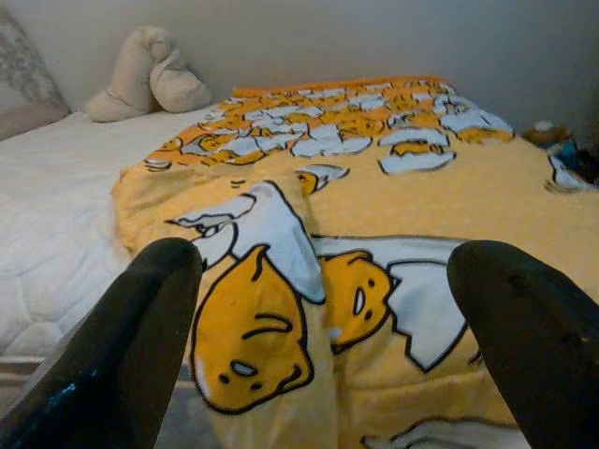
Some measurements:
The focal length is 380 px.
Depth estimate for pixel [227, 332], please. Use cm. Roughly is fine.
about 35 centimetres
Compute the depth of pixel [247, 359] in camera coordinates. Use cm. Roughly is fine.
about 34 centimetres
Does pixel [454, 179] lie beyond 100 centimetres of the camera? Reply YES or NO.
NO
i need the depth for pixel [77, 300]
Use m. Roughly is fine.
about 0.48 metres
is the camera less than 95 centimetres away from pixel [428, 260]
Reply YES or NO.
YES
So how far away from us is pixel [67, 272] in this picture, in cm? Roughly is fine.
about 52 centimetres
